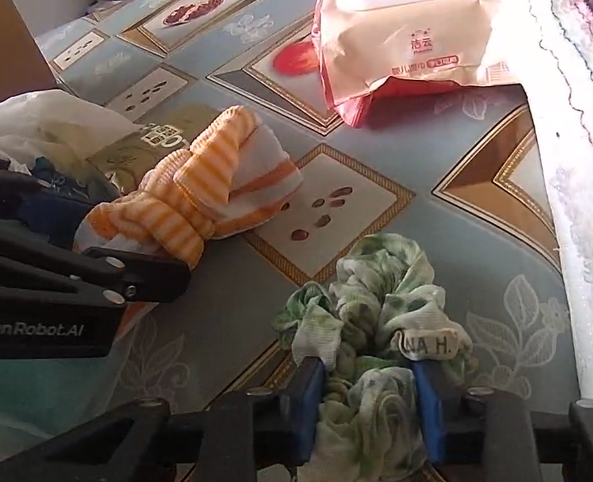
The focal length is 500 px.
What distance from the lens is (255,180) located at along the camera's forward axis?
217 mm

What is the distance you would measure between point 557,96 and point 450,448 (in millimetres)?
150

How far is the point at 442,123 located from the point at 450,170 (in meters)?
0.037

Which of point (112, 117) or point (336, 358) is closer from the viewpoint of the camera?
point (336, 358)

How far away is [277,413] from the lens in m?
0.099

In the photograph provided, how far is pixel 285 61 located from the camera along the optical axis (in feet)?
1.132

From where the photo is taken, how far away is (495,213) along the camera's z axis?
0.206m

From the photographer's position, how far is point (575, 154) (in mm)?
158

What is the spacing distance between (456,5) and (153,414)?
24.8 centimetres

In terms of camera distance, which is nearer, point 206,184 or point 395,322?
point 395,322

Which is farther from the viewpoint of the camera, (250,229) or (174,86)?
(174,86)

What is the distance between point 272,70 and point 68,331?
0.260 m

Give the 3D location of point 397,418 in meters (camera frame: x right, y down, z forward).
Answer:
(0.026, 0.048, 0.127)

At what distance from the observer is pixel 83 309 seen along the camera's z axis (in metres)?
0.130

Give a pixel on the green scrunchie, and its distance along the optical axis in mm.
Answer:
(377, 313), 154 mm

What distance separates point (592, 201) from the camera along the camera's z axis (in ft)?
0.471

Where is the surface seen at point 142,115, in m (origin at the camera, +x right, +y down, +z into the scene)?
(-0.116, -0.093, 0.355)

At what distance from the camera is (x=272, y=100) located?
315 millimetres
